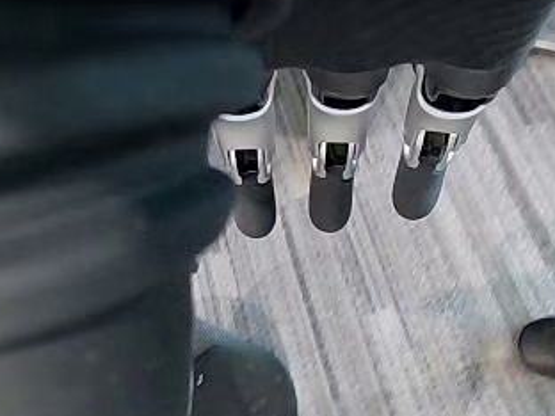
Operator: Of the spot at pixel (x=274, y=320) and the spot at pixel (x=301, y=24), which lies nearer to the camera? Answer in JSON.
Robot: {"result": "spot at pixel (x=301, y=24)"}
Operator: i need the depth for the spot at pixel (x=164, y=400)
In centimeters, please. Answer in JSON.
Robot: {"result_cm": 6.2}
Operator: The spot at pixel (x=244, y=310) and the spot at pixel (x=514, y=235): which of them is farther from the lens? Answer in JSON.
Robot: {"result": "spot at pixel (x=244, y=310)"}
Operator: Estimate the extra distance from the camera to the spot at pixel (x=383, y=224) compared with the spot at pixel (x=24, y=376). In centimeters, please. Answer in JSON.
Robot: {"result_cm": 62.1}
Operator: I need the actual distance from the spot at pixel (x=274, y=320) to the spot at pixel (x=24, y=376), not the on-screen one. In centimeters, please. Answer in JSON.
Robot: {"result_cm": 65.8}
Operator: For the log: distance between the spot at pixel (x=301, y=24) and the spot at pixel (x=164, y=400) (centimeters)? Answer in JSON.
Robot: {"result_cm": 5.2}
